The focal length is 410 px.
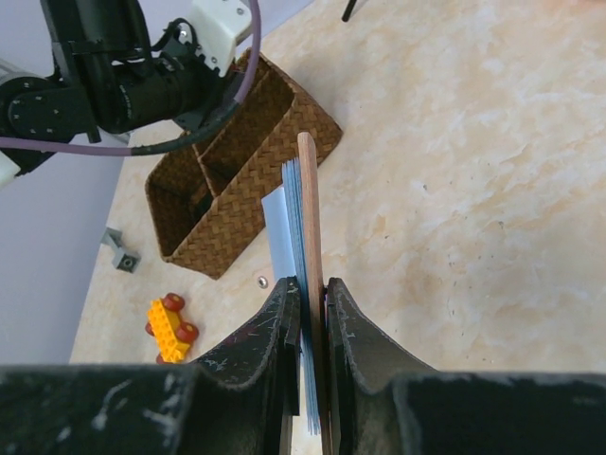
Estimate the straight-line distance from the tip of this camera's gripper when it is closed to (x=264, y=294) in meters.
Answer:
0.345

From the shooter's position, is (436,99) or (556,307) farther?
(436,99)

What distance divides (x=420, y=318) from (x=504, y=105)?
206 millimetres

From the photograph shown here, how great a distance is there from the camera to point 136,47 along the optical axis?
35.8 centimetres

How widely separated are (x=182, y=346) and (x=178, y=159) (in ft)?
0.904

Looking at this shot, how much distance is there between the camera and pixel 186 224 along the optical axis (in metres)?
0.622

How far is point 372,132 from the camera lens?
460 mm

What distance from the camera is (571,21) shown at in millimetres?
345

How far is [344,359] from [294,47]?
638 mm

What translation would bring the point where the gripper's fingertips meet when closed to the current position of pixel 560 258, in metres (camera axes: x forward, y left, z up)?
(0.138, -0.183, -0.001)

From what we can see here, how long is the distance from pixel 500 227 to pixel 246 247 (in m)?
0.318

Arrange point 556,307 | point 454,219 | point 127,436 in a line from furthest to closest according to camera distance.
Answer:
point 454,219
point 556,307
point 127,436

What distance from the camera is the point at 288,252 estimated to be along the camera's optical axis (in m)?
0.141

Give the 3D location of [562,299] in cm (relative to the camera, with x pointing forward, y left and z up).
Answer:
(27.6, -18.3, -5.0)

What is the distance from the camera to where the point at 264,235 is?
52.2 centimetres

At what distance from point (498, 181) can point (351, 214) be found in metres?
0.153

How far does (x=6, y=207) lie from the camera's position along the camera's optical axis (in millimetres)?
812

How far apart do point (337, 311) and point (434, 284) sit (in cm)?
26.0

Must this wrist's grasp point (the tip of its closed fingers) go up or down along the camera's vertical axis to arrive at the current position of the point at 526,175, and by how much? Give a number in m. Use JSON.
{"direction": "up", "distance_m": 0.064}

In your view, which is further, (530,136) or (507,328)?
(530,136)

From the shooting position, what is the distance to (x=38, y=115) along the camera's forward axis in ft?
1.055

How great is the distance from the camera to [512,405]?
31mm

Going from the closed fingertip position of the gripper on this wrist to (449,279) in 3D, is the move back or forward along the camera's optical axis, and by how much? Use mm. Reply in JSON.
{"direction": "forward", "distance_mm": 189}

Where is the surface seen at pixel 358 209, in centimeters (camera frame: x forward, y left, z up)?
(43.3, -5.9, 1.9)

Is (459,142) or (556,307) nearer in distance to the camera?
(556,307)

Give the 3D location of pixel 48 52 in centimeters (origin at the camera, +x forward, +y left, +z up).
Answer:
(81.7, 49.4, 34.0)

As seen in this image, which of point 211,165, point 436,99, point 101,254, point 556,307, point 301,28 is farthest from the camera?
point 101,254
